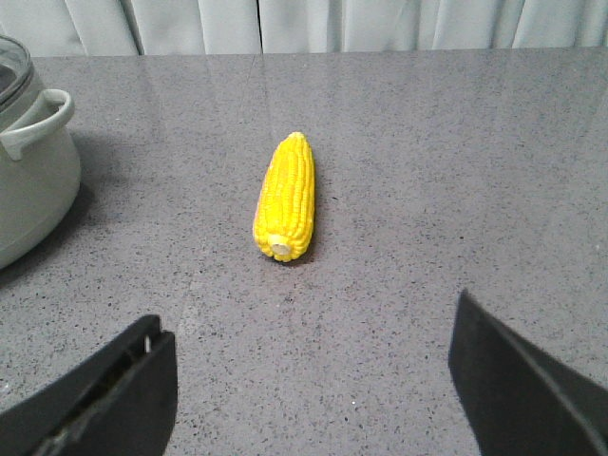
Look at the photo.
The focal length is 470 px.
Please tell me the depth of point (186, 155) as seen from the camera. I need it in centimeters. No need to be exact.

54

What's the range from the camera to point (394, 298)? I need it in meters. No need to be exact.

0.38

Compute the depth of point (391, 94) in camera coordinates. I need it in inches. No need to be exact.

25

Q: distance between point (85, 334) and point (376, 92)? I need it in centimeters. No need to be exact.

47

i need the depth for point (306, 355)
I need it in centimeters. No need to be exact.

34

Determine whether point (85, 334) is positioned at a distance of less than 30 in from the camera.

yes

